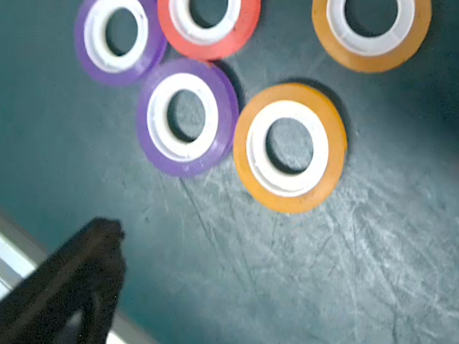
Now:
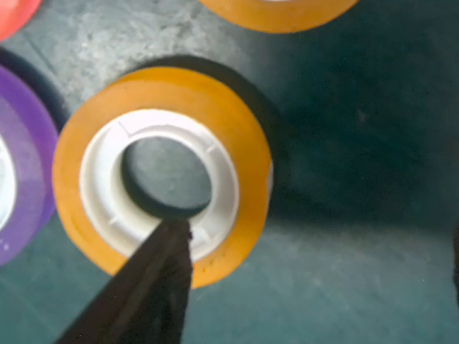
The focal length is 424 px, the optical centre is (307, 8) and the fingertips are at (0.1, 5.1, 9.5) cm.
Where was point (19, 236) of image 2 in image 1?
[209, 161]
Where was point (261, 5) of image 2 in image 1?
[355, 56]
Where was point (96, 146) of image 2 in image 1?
[259, 118]
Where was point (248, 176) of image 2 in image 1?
[333, 148]
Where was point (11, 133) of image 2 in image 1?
[221, 102]
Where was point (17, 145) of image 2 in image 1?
[222, 109]
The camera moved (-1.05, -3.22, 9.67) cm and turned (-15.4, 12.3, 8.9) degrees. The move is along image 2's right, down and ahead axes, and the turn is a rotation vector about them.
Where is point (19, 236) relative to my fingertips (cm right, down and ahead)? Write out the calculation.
Match in image 1: (209, 161)
Lens distortion: small
Without the rotation = (209, 161) rotated by (15.4, -12.3, -8.9) degrees = (133, 67)
Shift in y = 67 − 236 = -169 px
Pixels from centre = 67 − 8 = 59 px
Depth = (focal length × move down − pixels from centre × move ahead) ÷ shift = (424 × (-3.22) − 59 × 9.67) ÷ (-169) = (-1365.28 − 570.53) ÷ (-169) = -1935.81 ÷ (-169) = 11.5 cm
Right of the camera ≈ -7.9 cm
Down from the camera ≈ 5.8 cm
From the fingertips = (right, down, depth) − fingertips = (-7.9, 5.8, 11.5) − (0.1, 5.1, 9.5) = (-8.0, 0.7, 2.0) cm
Would the fingertips close on that exact spot? no
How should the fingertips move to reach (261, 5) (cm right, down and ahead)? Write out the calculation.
Match in image 1: (355, 56)
Lens distortion: small, but non-square pixels can throw off triangulation
Depth ≈ 9.9 cm
Right of the camera = (x − centre x) × depth ÷ focal length = (261 − 307) × 9.9 ÷ 424 = -1.1 cm
Down from the camera = (y − centre y) × depth ÷ focal length = (5 − 8) × 9.9 ÷ 424 = -0.1 cm
From the fingertips = (right, down, depth) − fingertips = (-1.1, -0.1, 9.9) − (0.1, 5.1, 9.5) = (-1.2, -5.2, 0.4) cm
Would the fingertips close on that exact spot? no
